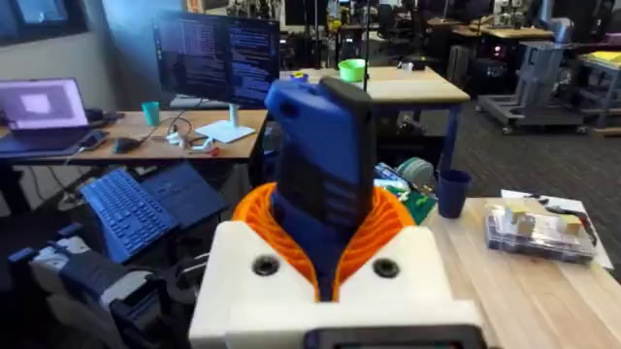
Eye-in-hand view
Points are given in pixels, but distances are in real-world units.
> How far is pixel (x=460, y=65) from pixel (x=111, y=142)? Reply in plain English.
Pixel (x=111, y=142) lies at a distance from pixel (x=460, y=65) of about 4.04 meters.
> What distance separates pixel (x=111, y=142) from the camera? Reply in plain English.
Seen from the camera, pixel (x=111, y=142) lies at a depth of 1.56 meters.
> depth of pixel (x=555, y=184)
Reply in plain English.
The depth of pixel (x=555, y=184) is 2.59 meters.
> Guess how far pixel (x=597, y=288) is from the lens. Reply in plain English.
Seen from the camera, pixel (x=597, y=288) lies at a depth of 0.65 meters.
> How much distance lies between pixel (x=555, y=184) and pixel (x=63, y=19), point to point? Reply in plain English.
Pixel (x=555, y=184) and pixel (x=63, y=19) sit about 3.73 meters from each other.
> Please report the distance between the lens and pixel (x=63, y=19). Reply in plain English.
The camera sees pixel (x=63, y=19) at a depth of 2.51 meters.
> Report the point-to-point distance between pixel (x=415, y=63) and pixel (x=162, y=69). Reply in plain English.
Measured in 3D, the distance from pixel (x=415, y=63) to pixel (x=162, y=69) is 1.94 meters.
